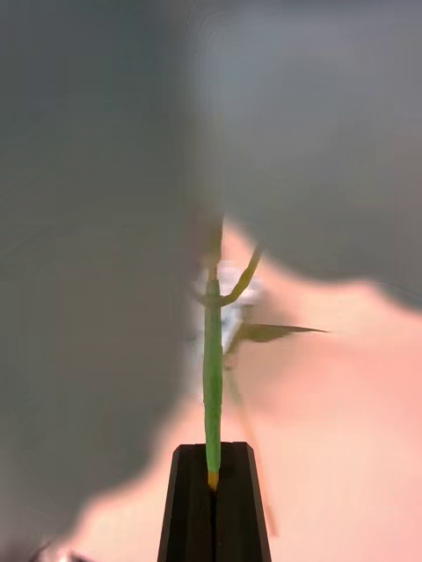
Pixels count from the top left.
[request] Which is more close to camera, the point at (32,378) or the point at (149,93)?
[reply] The point at (149,93).
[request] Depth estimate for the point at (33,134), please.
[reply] About 50.3 cm.
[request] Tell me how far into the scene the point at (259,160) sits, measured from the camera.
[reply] About 38.6 cm.
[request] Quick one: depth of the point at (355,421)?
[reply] About 35.8 cm.
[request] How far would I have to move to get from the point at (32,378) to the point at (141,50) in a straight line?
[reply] About 48.2 cm.
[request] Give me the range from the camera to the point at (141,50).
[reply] About 43.5 cm.
